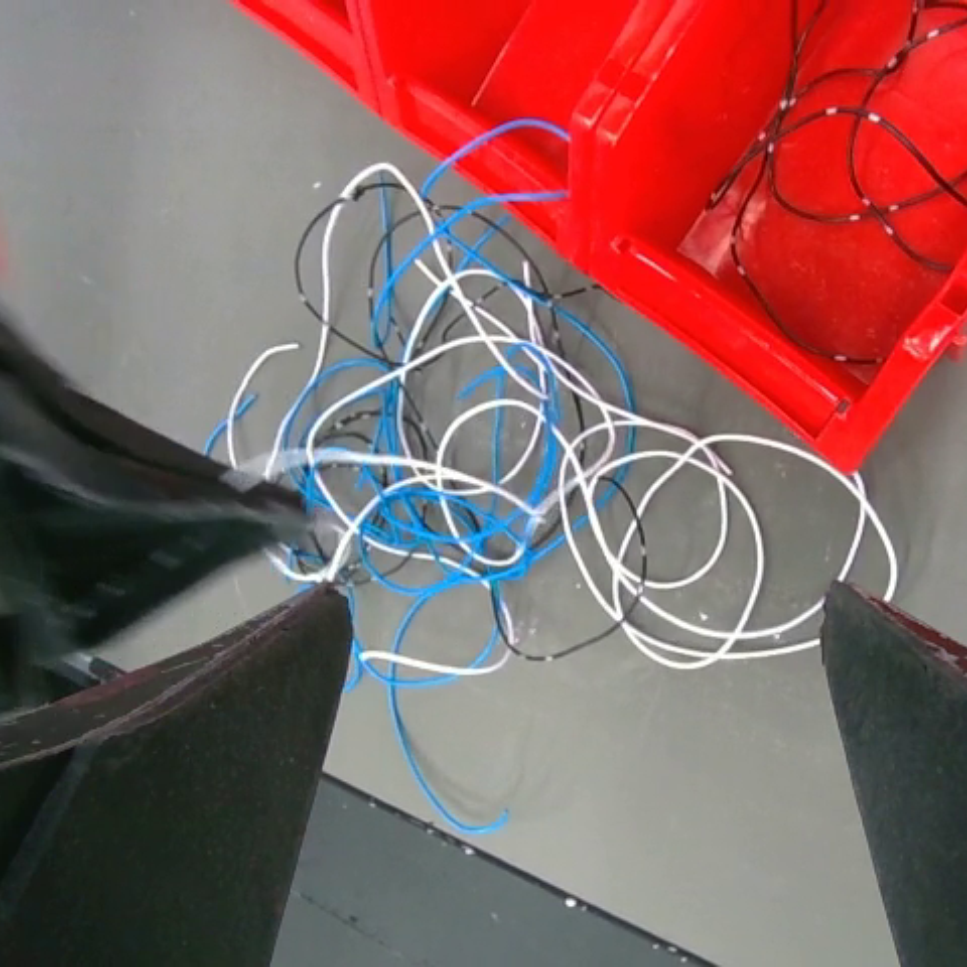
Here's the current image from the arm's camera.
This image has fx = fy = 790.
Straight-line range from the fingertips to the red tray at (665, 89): 0.17 m.
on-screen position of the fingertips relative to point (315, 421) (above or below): Below.
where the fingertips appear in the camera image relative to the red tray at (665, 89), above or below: Below.
